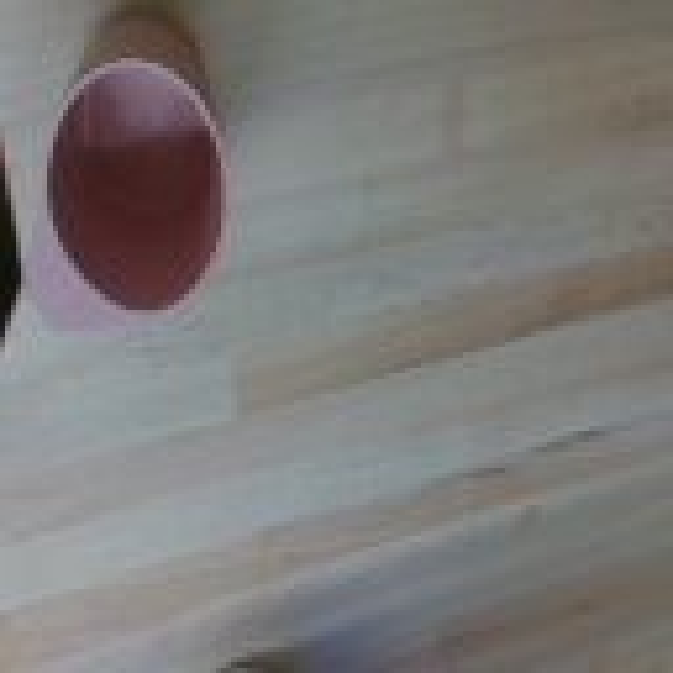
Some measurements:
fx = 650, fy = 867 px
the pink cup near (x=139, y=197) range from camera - 38.8 centimetres
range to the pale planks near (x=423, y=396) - 47.3 centimetres
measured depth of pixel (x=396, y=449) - 48.3 centimetres
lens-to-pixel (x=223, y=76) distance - 37.7 centimetres
